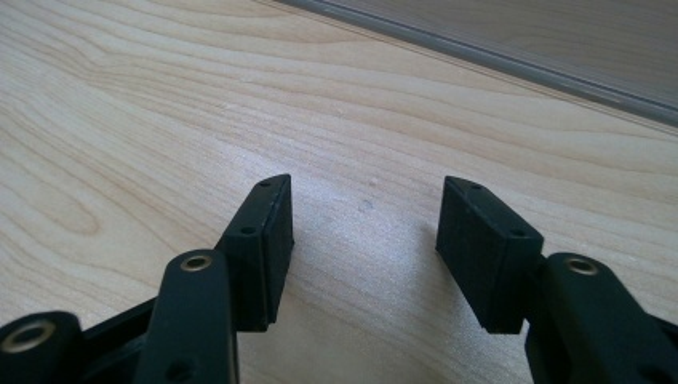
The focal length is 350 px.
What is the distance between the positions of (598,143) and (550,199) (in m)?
0.035

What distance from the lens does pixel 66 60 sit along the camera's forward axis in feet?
0.501

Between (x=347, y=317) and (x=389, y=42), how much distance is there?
0.398 ft

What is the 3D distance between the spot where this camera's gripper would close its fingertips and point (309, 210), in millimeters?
19

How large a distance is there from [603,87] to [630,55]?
0.090ft

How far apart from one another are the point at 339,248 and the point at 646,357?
77mm

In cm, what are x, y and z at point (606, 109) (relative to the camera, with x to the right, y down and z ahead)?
(10.9, -3.3, 14.0)

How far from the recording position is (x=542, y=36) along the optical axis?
0.527 ft

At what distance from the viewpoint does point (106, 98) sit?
14.1 centimetres

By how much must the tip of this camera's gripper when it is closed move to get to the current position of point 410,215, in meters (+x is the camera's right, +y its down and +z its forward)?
(0.015, 0.001, 0.005)

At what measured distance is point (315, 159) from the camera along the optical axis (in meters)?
0.128

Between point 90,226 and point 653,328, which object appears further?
point 90,226

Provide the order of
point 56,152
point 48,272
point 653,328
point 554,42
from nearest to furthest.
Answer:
point 653,328, point 48,272, point 56,152, point 554,42

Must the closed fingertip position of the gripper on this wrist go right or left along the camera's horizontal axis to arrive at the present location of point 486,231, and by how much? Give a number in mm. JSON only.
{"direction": "right", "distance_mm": 22}

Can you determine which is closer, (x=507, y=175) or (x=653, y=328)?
(x=653, y=328)

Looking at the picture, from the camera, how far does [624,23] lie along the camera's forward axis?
0.166m

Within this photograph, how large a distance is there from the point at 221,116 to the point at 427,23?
105 millimetres

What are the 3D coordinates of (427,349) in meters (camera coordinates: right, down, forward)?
(0.025, 0.044, 0.097)

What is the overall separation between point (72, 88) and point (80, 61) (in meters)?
0.017

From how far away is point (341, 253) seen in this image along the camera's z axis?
11.0 centimetres

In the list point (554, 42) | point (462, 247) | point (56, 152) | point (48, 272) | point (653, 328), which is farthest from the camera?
point (554, 42)

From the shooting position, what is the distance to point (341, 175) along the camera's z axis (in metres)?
0.125

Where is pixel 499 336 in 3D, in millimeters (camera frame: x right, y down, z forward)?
(46, 42, 99)

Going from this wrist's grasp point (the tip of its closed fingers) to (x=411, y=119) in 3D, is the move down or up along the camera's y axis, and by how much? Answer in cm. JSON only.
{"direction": "up", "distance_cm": 3.5}

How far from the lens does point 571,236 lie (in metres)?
0.114

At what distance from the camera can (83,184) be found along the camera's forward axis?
4.78 inches

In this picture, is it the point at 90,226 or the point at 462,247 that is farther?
the point at 90,226
